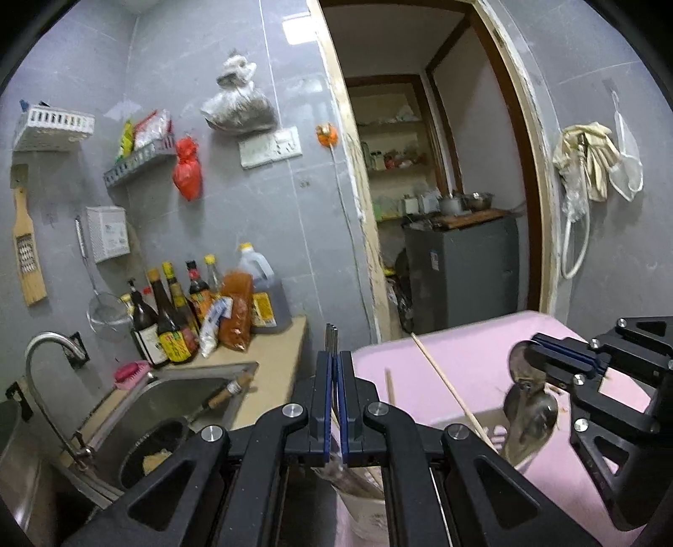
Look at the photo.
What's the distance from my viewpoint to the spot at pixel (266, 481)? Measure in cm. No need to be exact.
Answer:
Estimated at 5 cm.
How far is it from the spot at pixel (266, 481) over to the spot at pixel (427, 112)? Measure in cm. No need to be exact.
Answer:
Best guess: 224 cm.
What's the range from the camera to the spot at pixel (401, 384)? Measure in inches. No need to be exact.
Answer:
Estimated at 15 in.
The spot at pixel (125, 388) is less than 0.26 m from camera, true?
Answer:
no
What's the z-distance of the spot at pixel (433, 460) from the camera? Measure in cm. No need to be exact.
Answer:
About 6 cm from the camera.
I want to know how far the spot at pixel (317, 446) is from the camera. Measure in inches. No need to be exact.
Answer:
Looks like 3 in.
